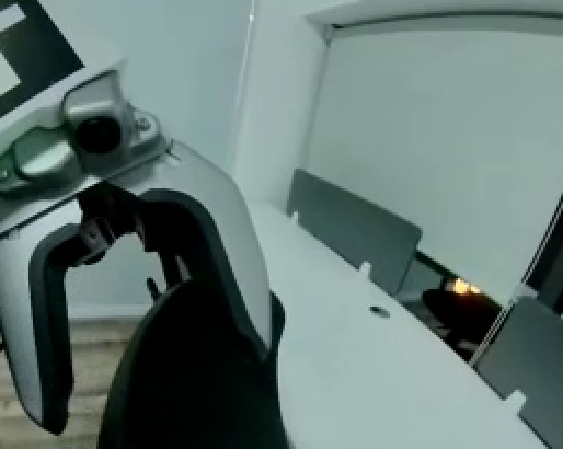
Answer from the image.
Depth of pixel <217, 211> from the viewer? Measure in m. 0.152 m
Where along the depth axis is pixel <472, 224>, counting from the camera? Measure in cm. 98.5 cm
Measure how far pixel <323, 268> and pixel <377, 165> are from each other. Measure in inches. 17.9 in
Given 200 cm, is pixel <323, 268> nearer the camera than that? yes
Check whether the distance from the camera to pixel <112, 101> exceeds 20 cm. no
